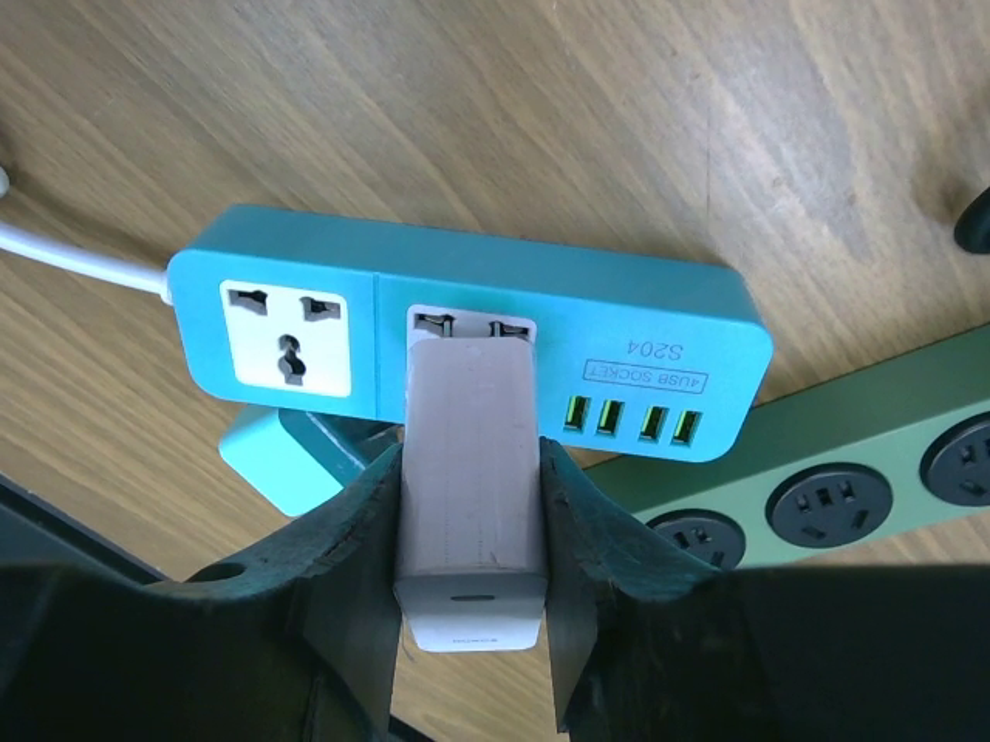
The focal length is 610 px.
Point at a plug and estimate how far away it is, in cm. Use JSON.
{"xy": [467, 541], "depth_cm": 11.2}
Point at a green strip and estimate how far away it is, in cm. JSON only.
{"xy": [836, 478], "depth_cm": 17.8}
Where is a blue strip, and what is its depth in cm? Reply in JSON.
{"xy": [464, 333], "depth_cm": 15.7}
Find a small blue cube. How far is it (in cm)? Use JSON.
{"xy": [286, 455], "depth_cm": 19.5}
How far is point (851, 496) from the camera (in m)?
0.18
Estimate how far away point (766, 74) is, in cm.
14.5
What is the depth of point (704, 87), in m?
0.15
